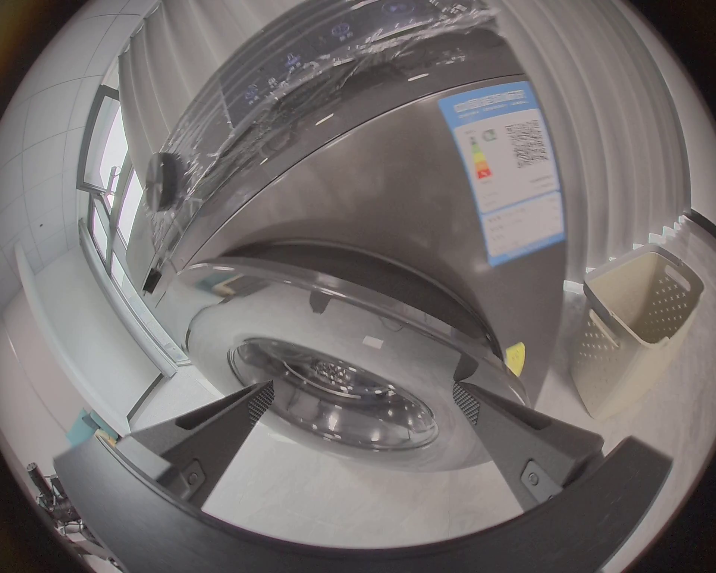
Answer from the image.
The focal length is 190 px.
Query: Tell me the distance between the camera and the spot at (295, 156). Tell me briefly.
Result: 10.8 centimetres or so.
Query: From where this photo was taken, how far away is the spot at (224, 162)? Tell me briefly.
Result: Maybe 11.1 centimetres.
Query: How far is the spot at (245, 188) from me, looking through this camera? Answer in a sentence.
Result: The spot at (245, 188) sits about 12.4 centimetres away.
